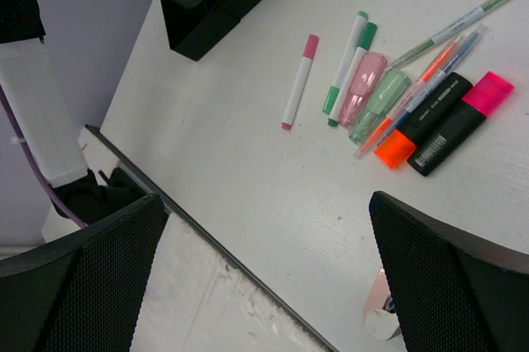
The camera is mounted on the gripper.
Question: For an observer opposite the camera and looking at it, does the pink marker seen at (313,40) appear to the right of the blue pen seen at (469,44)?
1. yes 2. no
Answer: 1

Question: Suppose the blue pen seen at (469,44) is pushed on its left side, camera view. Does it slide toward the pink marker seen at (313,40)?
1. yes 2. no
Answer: 2

